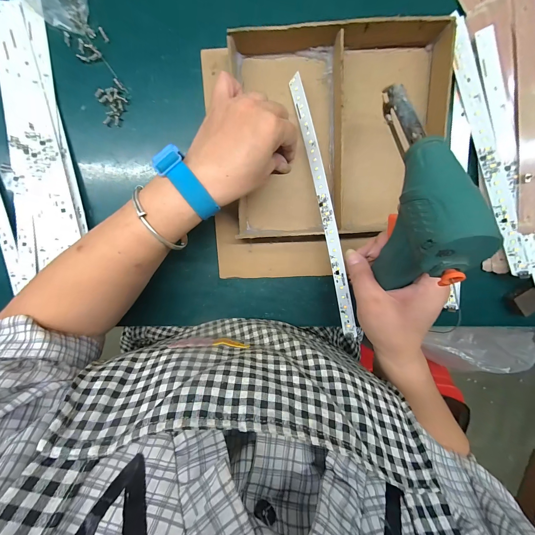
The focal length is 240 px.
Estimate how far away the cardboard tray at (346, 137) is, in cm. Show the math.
Edge pixels: (232, 69), (452, 69)
Physical size ~ 24.4 cm
Apparent size = 452 - 232 = 220 px
Distance = focal length * physical size / apparent size = 240 * 24.4 / 220 = 26.6 cm
